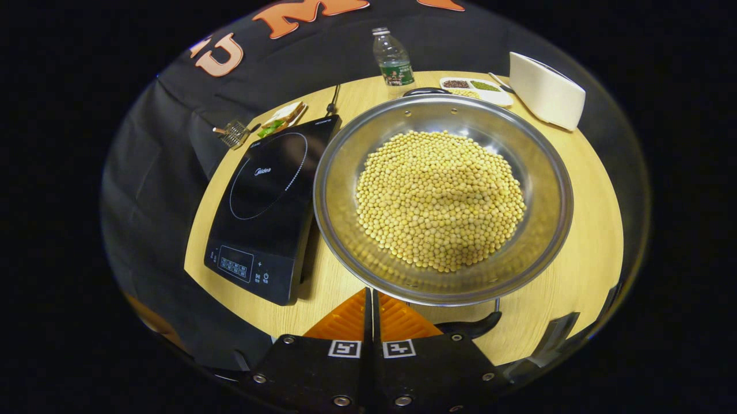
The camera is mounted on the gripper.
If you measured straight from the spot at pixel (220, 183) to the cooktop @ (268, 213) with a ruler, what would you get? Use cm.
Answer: 42.2 centimetres
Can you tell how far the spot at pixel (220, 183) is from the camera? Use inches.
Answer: 18.6 inches
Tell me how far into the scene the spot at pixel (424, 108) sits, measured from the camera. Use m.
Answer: 0.209 metres
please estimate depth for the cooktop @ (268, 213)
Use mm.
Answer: 242 millimetres
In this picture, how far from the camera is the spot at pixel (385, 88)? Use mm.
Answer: 369 millimetres
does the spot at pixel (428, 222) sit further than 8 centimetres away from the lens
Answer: Yep
